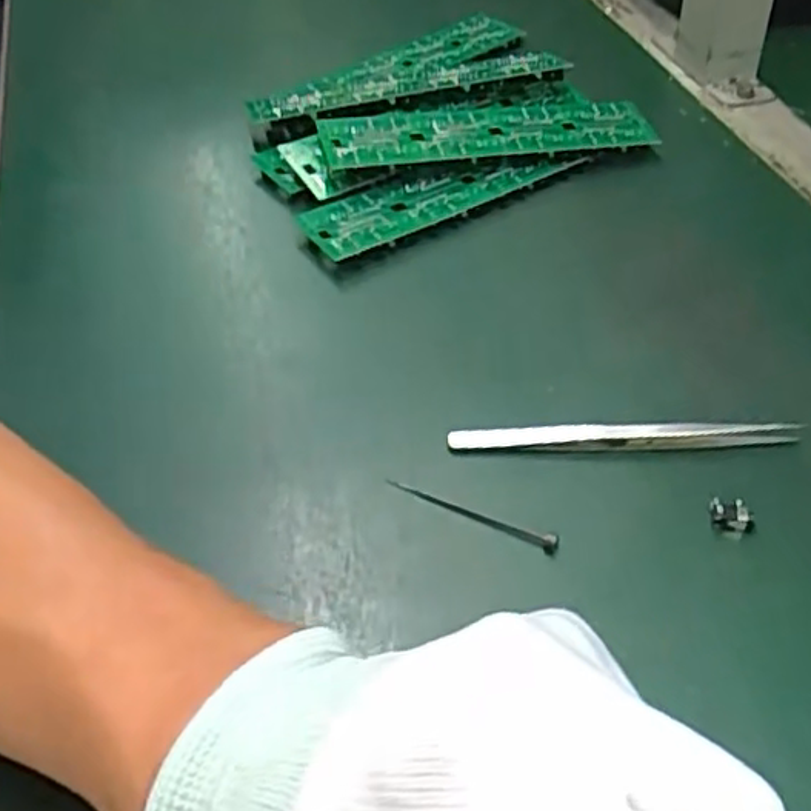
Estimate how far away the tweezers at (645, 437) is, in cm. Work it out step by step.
Opposite edges: (445, 439), (799, 435)
True span across the line of sight ≈ 13.5 cm
Span in the image = √((799 - 445)² + (439 - 435)²) = 354 px
Focal length ≈ 910 px
Depth = focal length × true span / span in the image = 910 × 13.5 / 354 = 34.7 cm
